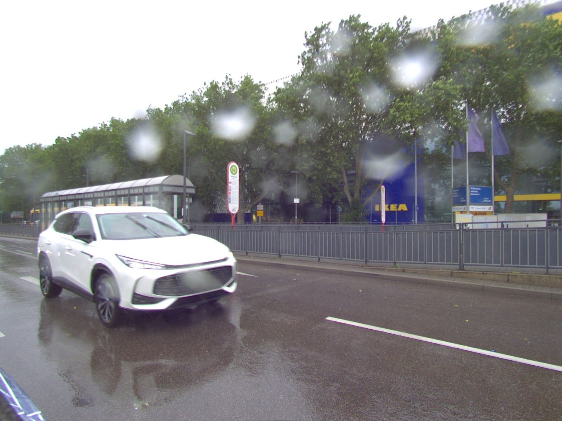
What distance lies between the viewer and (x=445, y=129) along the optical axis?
27.6 metres

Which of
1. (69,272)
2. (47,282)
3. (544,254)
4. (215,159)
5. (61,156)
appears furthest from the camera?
(61,156)

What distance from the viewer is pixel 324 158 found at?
37.6m

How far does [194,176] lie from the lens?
5480 cm

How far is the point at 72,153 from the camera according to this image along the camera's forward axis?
215ft

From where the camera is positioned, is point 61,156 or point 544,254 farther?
point 61,156

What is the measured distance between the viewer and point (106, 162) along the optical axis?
54703mm

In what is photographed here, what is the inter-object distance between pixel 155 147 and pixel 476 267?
124ft

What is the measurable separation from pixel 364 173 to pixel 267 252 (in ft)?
102

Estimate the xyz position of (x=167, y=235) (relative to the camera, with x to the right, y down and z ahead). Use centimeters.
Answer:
(-203, 43, 627)

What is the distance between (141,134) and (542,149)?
44.1 meters

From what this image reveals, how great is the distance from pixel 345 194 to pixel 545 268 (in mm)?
29989

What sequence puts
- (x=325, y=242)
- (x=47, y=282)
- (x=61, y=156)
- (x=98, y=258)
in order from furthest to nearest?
(x=61, y=156)
(x=325, y=242)
(x=47, y=282)
(x=98, y=258)

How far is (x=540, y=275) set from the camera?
6.21 metres

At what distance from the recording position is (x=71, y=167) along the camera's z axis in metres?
62.4

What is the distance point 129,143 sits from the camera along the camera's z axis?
2103 inches

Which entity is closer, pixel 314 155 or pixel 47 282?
pixel 47 282

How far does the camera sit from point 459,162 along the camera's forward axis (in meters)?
34.6

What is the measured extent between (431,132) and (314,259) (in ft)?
78.1

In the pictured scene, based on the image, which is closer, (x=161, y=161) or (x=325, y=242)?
(x=325, y=242)

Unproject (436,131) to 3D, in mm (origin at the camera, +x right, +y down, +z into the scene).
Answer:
(12396, -6116, 27912)

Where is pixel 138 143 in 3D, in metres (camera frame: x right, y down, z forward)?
(-18.51, -8.48, 45.81)

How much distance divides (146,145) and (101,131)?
86.8 feet
